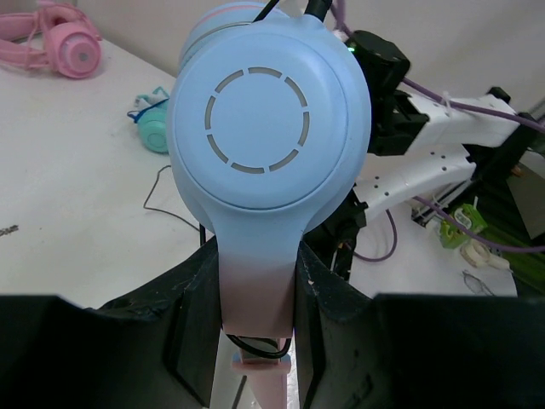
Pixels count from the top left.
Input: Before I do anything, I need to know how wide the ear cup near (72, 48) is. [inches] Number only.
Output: 3.9
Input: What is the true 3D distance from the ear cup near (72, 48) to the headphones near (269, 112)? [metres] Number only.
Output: 0.729
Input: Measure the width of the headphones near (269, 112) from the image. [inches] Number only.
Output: 2.5
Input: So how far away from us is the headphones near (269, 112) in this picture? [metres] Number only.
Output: 0.104
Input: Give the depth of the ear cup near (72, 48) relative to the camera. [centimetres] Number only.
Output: 65.0
